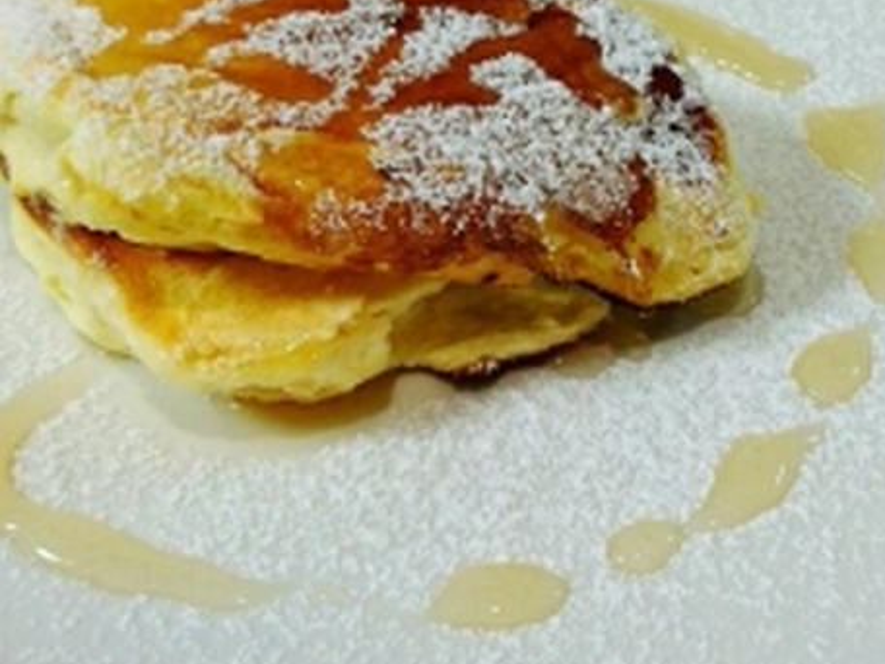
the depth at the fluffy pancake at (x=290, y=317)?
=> ~42.7 centimeters
